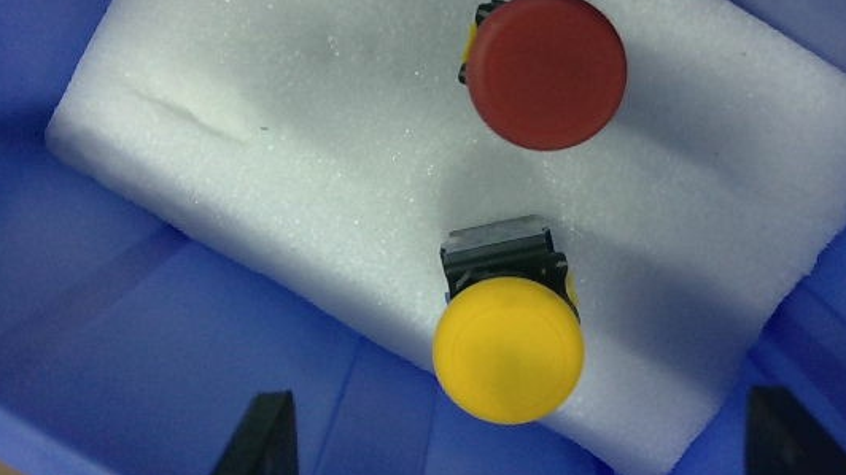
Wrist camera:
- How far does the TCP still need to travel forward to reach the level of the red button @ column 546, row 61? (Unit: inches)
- The red button @ column 546, row 61: 0.9 inches.
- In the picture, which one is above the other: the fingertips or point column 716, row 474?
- In the picture, the fingertips are above point column 716, row 474.
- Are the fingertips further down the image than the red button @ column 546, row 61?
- Yes.
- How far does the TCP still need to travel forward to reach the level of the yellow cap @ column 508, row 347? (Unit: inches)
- The yellow cap @ column 508, row 347: 1.0 inches.
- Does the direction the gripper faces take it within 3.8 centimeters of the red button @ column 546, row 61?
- no
